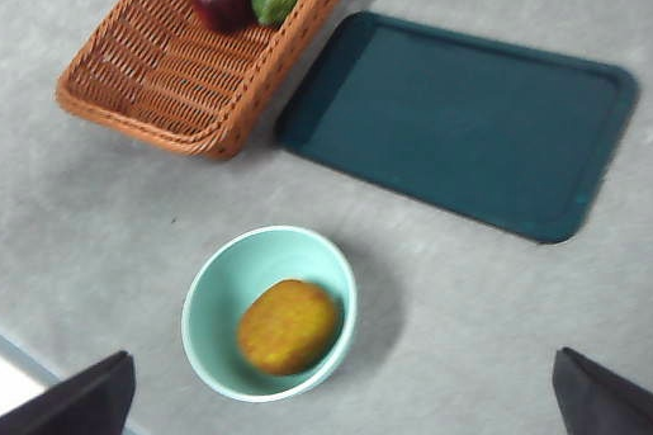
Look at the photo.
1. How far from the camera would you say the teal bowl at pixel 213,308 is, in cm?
Approx. 40.9 centimeters
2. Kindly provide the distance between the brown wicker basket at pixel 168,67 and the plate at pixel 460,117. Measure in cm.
Approx. 29.5 centimeters
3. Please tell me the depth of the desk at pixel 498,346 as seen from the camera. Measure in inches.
Approx. 15.1 inches
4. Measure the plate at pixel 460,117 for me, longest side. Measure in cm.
Approx. 26.8 centimeters
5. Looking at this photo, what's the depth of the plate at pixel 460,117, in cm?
Approx. 46.5 centimeters
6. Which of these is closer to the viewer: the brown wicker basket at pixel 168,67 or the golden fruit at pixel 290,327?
The golden fruit
